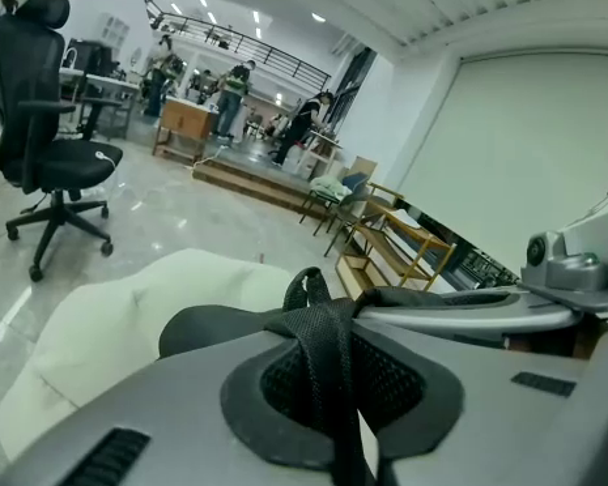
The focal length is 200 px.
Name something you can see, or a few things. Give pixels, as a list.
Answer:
- black webbing strap (331, 372)

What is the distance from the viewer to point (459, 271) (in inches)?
53.01

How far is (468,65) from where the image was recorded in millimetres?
1095

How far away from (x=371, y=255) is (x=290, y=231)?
2.686ft

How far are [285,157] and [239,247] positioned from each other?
225.0cm

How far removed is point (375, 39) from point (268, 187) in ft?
8.594

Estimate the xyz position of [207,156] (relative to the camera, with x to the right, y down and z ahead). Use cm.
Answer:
(-130.9, -111.2, 237.7)

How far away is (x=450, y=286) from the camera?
1250 mm

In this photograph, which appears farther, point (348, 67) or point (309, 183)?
point (348, 67)

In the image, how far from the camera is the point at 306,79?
15.801 feet

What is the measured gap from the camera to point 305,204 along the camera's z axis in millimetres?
2490

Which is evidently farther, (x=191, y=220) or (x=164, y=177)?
(x=164, y=177)

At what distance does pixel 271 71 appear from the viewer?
4.683 m

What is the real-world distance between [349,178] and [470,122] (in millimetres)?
1415

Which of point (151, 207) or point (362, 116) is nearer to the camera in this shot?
point (151, 207)

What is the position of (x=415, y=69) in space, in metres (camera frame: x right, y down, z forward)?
(1.310, -2.137, 1.635)

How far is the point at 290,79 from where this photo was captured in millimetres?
4822

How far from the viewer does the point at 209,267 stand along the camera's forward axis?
445 millimetres
